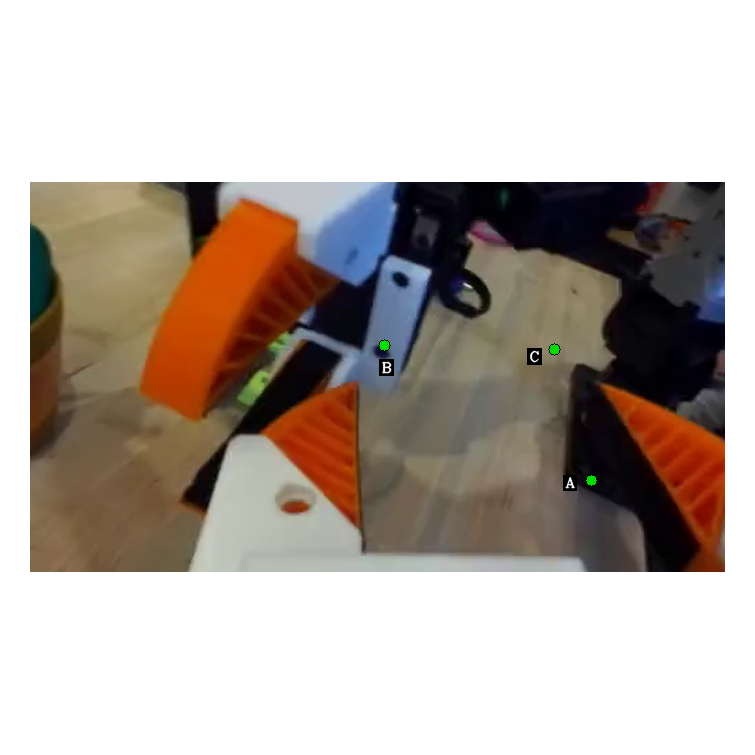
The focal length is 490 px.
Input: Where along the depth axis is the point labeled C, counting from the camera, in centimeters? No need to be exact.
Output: Roughly 63 centimeters.
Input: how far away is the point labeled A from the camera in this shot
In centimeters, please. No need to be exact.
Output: Roughly 43 centimeters.
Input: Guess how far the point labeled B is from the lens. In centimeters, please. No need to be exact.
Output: Roughly 21 centimeters.
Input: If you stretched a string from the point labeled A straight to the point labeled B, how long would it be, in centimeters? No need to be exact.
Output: Roughly 30 centimeters.
